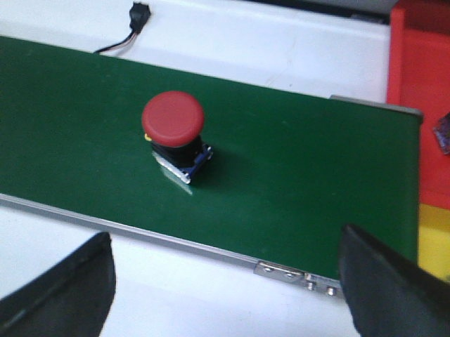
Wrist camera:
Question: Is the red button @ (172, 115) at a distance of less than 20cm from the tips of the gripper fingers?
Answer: Yep.

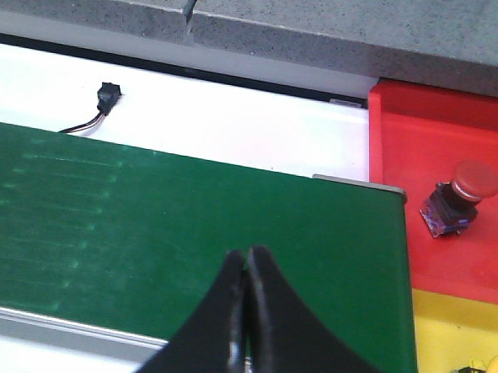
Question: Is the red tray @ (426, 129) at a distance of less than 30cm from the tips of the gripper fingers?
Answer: Nope.

